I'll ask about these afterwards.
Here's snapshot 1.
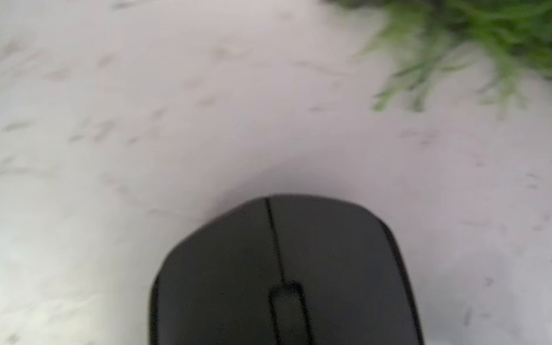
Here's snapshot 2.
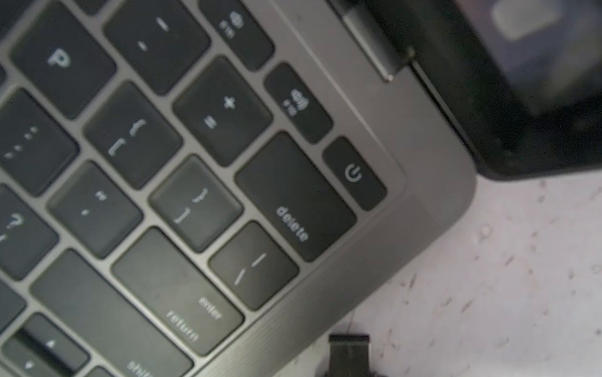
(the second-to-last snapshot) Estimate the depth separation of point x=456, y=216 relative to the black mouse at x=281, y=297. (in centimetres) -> 2.4 cm
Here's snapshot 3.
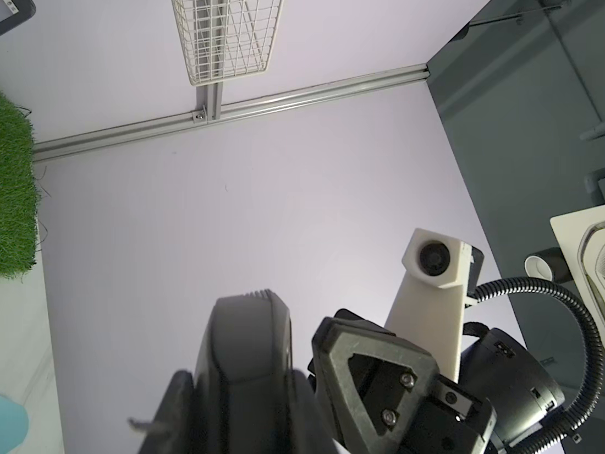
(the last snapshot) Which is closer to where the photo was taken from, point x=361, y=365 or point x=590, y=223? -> point x=361, y=365
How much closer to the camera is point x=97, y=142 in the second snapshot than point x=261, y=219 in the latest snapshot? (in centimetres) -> 74.5 cm
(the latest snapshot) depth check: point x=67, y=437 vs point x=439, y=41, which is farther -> point x=439, y=41
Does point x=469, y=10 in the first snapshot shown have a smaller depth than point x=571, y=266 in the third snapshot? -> yes
